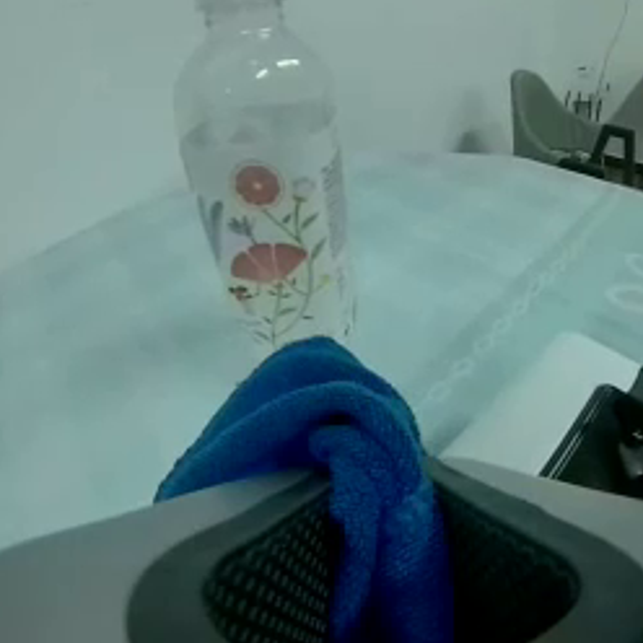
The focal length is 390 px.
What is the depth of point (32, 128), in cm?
35.7
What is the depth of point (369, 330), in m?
0.290
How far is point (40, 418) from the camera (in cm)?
22.4
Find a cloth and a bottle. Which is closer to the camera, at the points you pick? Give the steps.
Cloth: at (309, 410), depth ≈ 10.1 cm
Bottle: at (252, 97), depth ≈ 14.7 cm
Depths: 10.1 < 14.7
Answer: cloth
